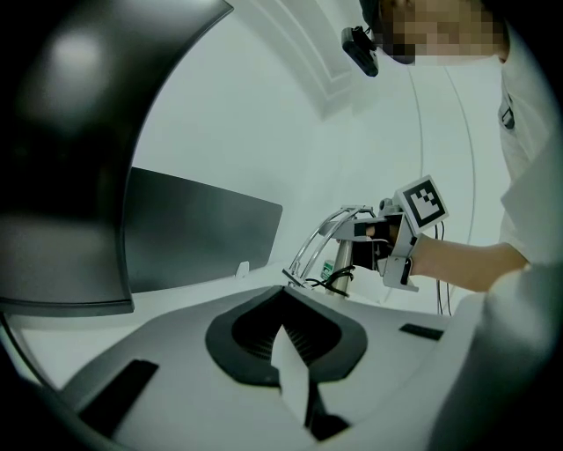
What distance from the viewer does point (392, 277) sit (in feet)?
0.486

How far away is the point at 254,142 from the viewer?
1.137 ft

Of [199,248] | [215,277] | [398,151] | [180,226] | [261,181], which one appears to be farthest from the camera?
[398,151]

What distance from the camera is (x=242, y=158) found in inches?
13.21

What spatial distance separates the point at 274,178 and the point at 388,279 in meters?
0.428

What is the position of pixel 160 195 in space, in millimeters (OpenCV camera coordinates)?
(-195, -46, 167)

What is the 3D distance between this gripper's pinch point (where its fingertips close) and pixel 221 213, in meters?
0.228

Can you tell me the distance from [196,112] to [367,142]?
730 mm

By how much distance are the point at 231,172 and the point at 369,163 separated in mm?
623

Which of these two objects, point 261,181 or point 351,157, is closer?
point 261,181

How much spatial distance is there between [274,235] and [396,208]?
0.378 m

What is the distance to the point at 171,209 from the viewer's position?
188 mm

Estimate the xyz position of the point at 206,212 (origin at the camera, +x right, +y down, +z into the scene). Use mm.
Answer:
(-150, -24, 243)

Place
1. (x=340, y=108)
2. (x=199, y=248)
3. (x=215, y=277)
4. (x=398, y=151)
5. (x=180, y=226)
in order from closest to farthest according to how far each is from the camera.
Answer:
(x=180, y=226) < (x=199, y=248) < (x=215, y=277) < (x=398, y=151) < (x=340, y=108)

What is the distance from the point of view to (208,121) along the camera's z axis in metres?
0.231

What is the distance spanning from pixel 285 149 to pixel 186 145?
33.7 centimetres

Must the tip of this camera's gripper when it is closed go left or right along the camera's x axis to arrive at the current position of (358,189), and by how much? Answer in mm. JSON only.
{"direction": "right", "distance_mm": 362}

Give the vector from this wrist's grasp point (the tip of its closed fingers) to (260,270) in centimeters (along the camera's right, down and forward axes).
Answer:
(-8.5, 11.7, 36.1)

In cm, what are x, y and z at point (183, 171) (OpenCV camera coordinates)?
(-20.7, -11.3, 23.1)

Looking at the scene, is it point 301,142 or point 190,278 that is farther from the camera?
point 301,142

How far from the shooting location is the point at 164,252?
197 millimetres

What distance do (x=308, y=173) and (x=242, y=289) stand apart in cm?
57.0

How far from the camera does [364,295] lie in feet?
1.713

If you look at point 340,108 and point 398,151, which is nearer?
point 398,151

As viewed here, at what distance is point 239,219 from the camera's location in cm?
32.2

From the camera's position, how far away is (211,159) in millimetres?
271

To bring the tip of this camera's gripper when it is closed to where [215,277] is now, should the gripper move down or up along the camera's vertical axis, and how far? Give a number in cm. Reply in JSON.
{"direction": "down", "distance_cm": 8.9}
